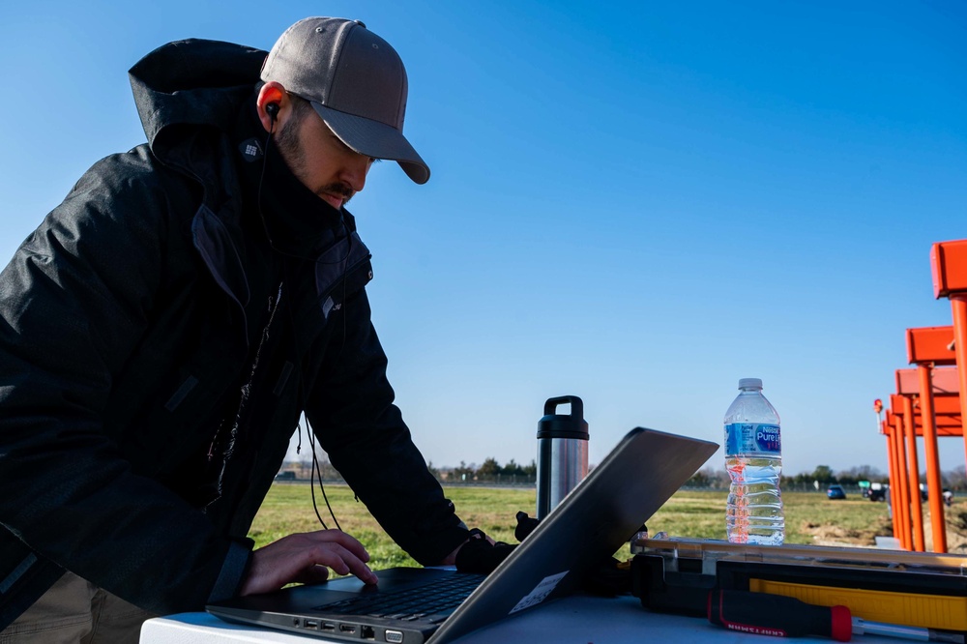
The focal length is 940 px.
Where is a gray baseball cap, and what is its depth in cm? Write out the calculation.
Location: (348, 85)
Opposite edges: (292, 25), (427, 178)
Apparent size = √((427 - 292)² + (178 - 25)²) = 204 px
Physical size ≈ 24.2 cm
Depth = focal length · physical size / apparent size = 940 · 24.2 / 204 = 111.5 cm
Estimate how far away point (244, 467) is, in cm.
115.5
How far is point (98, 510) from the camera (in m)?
0.805
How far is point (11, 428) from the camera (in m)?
0.795
